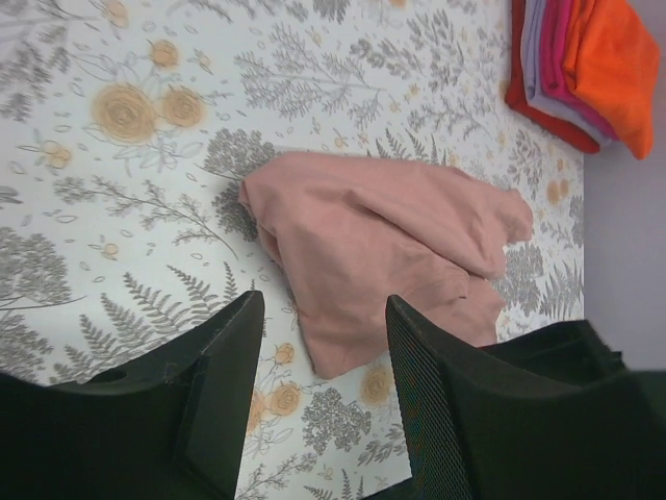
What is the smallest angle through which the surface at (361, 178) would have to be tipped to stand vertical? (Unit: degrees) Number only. 52
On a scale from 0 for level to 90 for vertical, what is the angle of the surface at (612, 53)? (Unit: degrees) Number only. 13
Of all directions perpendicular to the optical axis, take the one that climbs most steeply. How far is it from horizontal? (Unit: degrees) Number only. 37
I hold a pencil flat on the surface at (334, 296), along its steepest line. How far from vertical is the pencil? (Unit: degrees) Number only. 35
